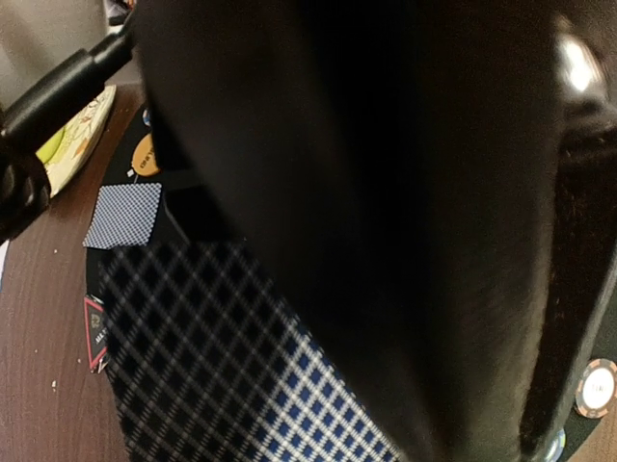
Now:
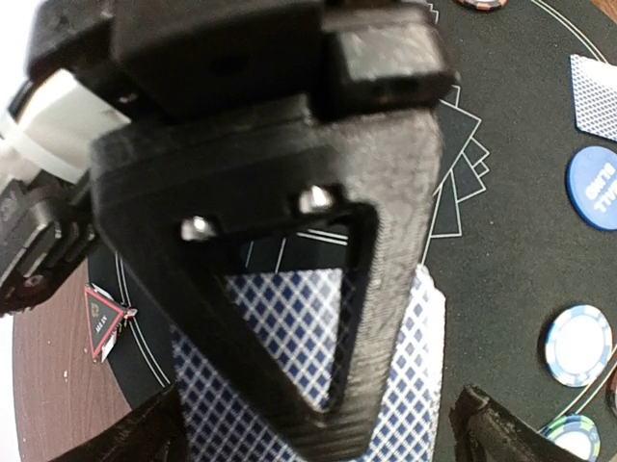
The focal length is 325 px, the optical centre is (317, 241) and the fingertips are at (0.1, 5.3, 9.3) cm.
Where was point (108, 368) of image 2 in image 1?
[105, 378]
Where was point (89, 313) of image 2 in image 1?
[88, 323]
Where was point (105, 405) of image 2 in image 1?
[99, 416]
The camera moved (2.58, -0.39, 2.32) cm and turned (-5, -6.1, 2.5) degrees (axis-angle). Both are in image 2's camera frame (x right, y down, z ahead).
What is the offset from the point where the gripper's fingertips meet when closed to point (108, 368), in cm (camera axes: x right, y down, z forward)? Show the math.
Same point in image 1: (105, 378)
Lens distortion: large, but it has little effect on this depth
With the camera's turn undone = (105, 378) rotated by (5, 6.1, -2.5) degrees = (162, 346)
Disparity in x = 162 − 108 = 54 px
Pixels from centre = 162 − 317 = -155 px
Depth = (focal length × move right − pixels from centre × move ahead) / disparity = (325 × 2.58 − (-155) × 2.32) / 54 = (838.5 − (-359.6)) / 54 = 1198.1 / 54 = 22.2 cm
Right of the camera ≈ -17.7 cm
Down from the camera ≈ 10.8 cm
From the fingertips = (right, down, depth) − fingertips = (-17.7, 10.8, 22.2) − (0.1, 5.3, 9.3) = (-17.8, 5.5, 12.9) cm
Between the fingers? no
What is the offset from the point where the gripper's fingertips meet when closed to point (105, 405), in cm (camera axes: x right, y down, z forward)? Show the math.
Same point in image 1: (99, 416)
Lens distortion: large, but it has little effect on this depth
With the camera's turn undone = (99, 416) rotated by (5, 6.1, -2.5) degrees = (160, 380)
Disparity in x = 160 − 105 = 55 px
Pixels from centre = 160 − 317 = -157 px
Depth = (focal length × move right − pixels from centre × move ahead) / disparity = (325 × 2.58 − (-157) × 2.32) / 55 = (838.5 − (-364.24)) / 55 = 1202.74 / 55 = 21.9 cm
Right of the camera ≈ -18.7 cm
Down from the camera ≈ 14.5 cm
From the fingertips = (right, down, depth) − fingertips = (-18.7, 14.5, 21.9) − (0.1, 5.3, 9.3) = (-18.8, 9.2, 12.6) cm
Between the fingers? no
